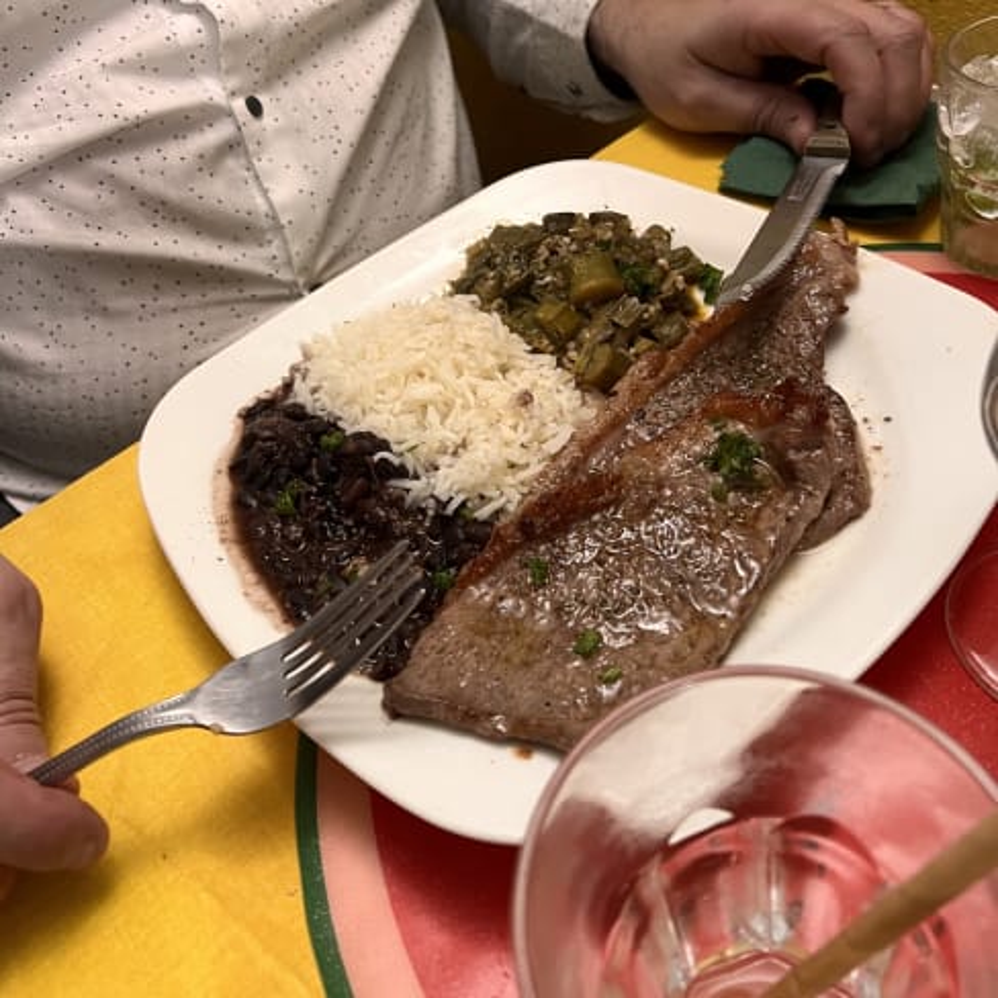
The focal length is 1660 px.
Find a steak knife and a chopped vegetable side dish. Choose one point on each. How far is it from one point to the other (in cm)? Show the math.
Steak knife: at (792, 209), depth ≈ 70.7 cm
Chopped vegetable side dish: at (590, 289), depth ≈ 72.2 cm
Offset across the image ≈ 9.1 cm
Depth offset = 72.2 - 70.7 = 1.5 cm
Straight-line distance = √(offset across the image² + depth offset²) = √(9.1² + 1.5²) = 9.2 cm
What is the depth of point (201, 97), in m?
0.725
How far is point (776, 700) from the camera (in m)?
0.445
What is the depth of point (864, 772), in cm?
45.3
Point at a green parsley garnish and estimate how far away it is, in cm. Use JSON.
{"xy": [735, 463], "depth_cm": 60.4}
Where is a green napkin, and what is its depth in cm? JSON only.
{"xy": [853, 185], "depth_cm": 74.2}
